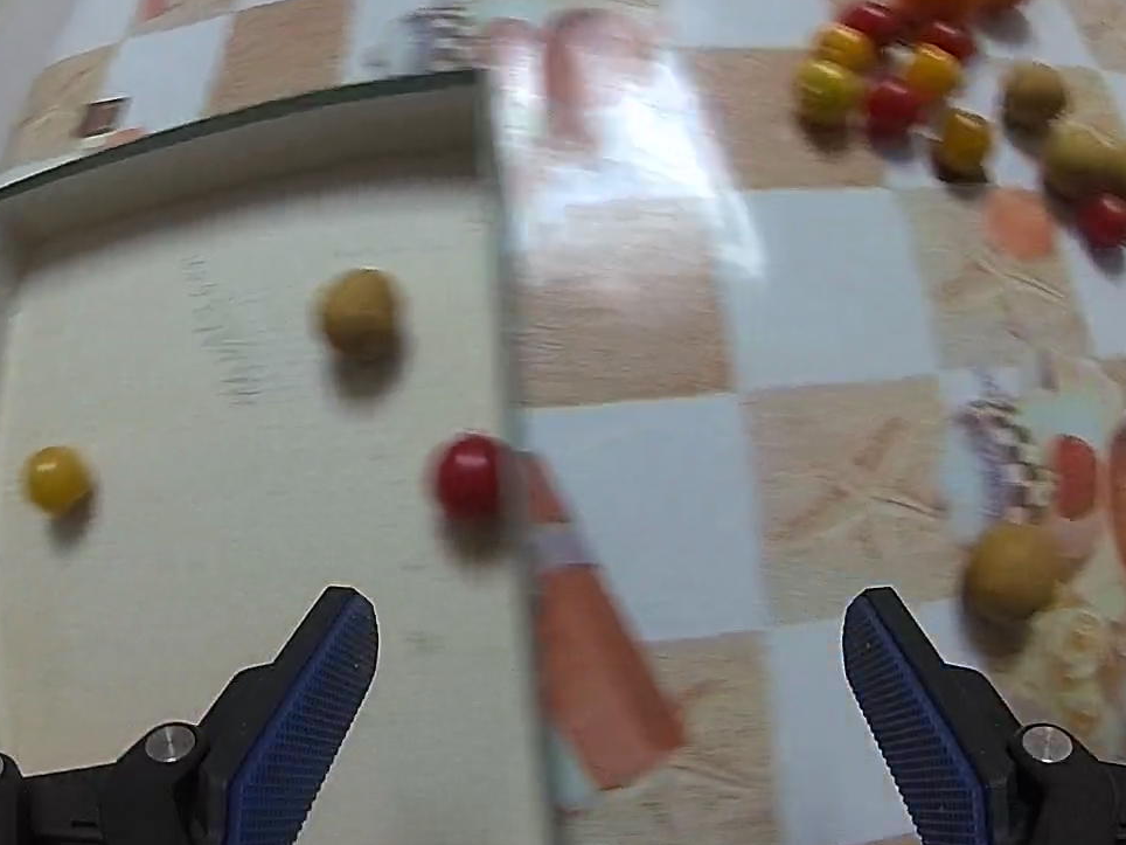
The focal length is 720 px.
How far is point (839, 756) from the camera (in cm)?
17.1
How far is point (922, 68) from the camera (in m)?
0.218
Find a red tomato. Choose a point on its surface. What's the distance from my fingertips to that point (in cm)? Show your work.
Where the fingertips would meet: at (608, 590), depth ≈ 13.1 cm
Red tomato: at (470, 462), depth ≈ 17.5 cm
Forward = object depth − fingertip depth = 17.5 − 13.1 = 4.4 cm
Right of the fingertips ≈ -3.4 cm
Down from the fingertips ≈ -2.0 cm
Distance = √(forward² + right² + down²) = √(4.4² + (-3.4)² + (-2.0)²) = 5.9 cm
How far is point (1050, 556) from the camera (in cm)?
16.5
